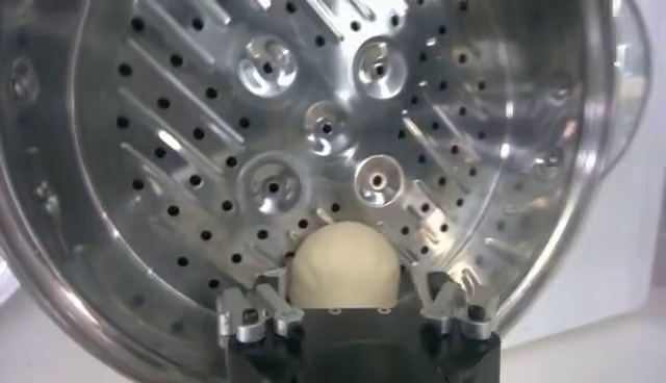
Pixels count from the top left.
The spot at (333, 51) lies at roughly 21.5 cm from the camera.
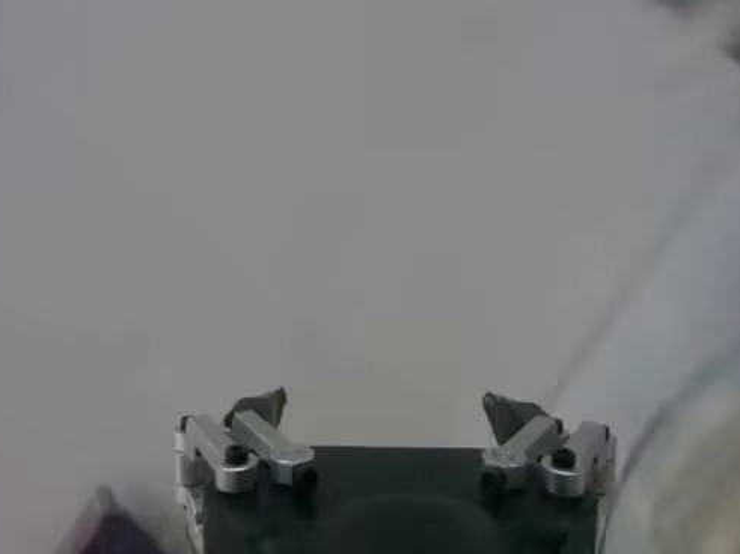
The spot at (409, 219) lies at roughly 65.4 cm from the camera.
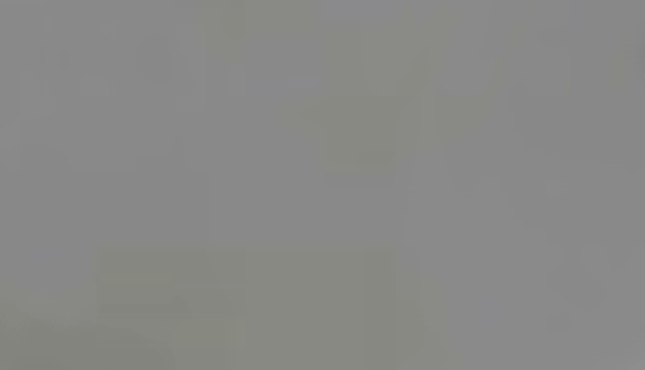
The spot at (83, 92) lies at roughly 68.3 cm from the camera.
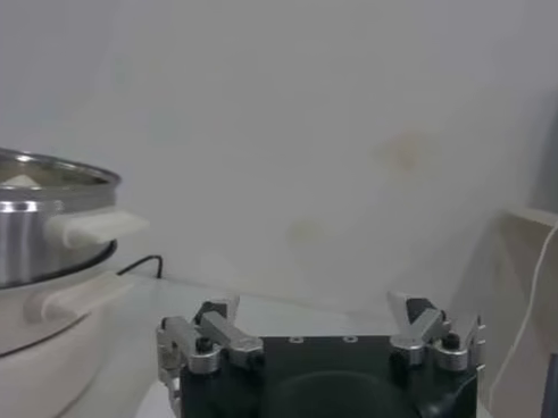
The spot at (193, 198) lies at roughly 72.1 cm from the camera.
